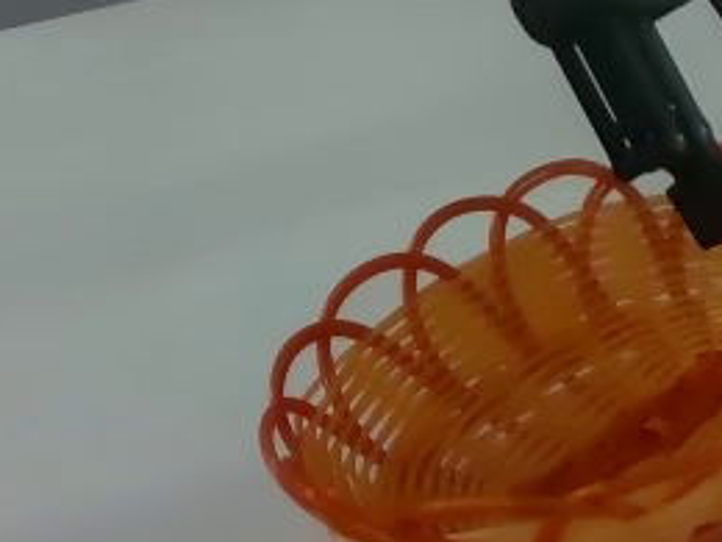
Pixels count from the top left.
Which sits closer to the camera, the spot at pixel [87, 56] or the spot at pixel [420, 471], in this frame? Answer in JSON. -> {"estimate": "spot at pixel [420, 471]"}
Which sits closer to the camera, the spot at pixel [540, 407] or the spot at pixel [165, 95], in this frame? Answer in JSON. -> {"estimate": "spot at pixel [540, 407]"}
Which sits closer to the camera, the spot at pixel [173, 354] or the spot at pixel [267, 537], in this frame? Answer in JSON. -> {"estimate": "spot at pixel [267, 537]"}
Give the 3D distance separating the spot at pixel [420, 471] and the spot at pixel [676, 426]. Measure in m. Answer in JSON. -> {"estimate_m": 0.058}
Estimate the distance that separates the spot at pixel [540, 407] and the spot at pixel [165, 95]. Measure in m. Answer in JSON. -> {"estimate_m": 0.325}
